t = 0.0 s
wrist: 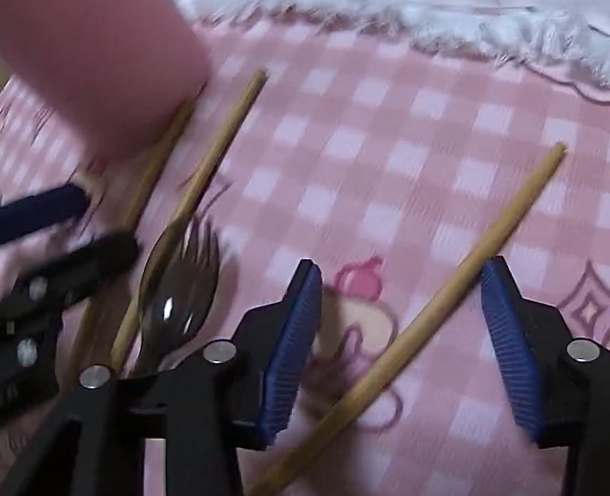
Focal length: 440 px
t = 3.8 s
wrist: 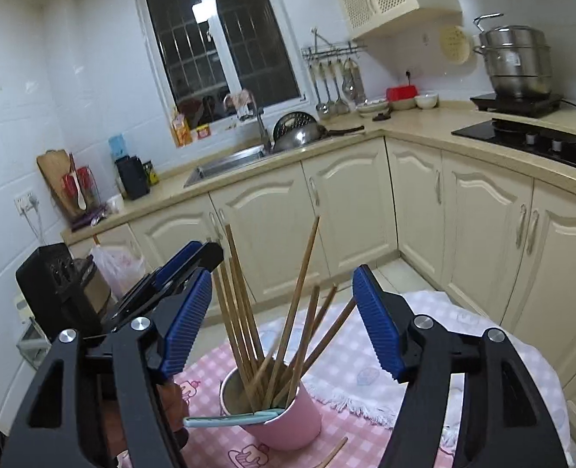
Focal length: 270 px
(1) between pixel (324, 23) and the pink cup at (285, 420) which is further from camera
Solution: pixel (324, 23)
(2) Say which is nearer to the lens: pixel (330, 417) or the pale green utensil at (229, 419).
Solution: the pale green utensil at (229, 419)
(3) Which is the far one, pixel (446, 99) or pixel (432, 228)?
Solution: pixel (446, 99)
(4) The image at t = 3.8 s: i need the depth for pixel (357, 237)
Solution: 137.6 centimeters
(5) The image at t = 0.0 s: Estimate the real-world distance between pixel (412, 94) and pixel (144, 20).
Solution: 11.2 centimeters
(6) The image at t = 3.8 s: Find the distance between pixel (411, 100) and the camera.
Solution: 139.0 centimeters
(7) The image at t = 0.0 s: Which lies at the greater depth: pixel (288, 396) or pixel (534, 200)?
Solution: pixel (534, 200)
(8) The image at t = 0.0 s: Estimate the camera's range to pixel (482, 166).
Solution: 13.2 centimeters
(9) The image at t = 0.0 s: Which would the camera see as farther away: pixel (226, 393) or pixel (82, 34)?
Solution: pixel (82, 34)
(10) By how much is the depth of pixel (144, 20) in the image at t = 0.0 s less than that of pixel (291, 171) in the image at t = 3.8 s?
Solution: 100.3 centimeters
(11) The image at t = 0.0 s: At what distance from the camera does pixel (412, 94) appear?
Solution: 15.0 centimeters
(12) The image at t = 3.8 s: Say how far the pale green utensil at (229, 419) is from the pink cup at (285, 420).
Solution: 5.5 centimeters
